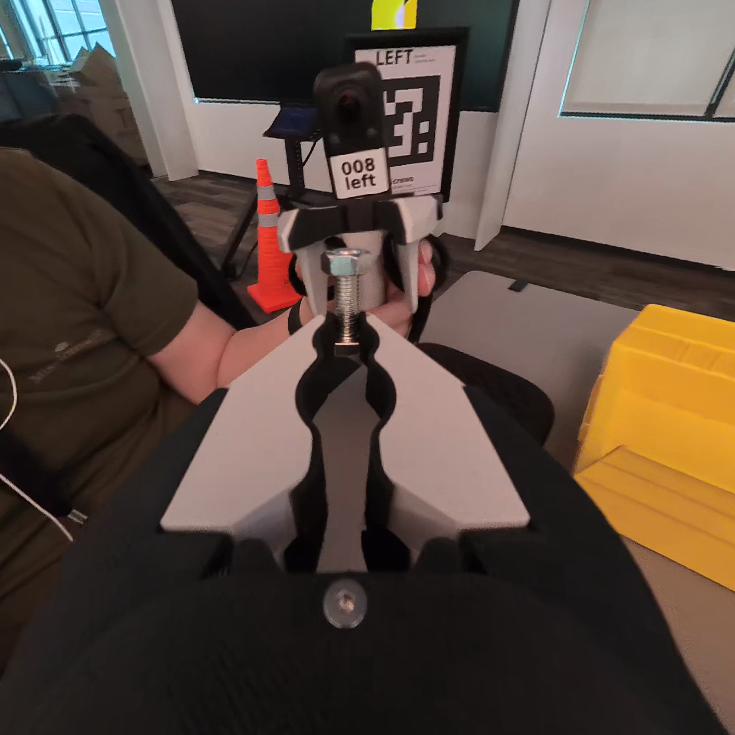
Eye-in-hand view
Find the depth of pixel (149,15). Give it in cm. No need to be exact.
323 cm
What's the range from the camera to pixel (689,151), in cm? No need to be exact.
198 cm
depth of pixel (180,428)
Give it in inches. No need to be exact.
3 in
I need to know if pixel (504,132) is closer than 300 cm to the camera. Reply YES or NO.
YES
